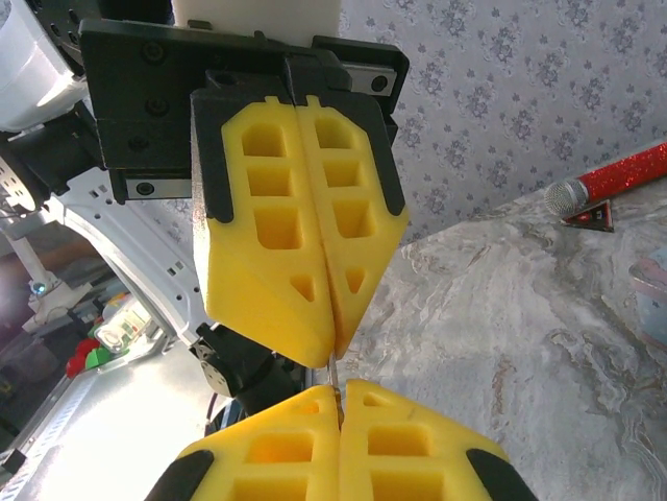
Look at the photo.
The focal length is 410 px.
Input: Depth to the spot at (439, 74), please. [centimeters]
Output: Close to 63.1 centimeters.
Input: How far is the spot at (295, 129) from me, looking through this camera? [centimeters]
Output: It's 10.4 centimeters away.
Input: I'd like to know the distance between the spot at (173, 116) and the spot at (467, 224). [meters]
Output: My estimate is 0.606 meters.
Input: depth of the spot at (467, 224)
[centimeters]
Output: Maybe 66.6 centimeters.
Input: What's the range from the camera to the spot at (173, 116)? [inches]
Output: Estimated at 4.7 inches.
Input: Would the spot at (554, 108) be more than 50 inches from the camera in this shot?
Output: No.
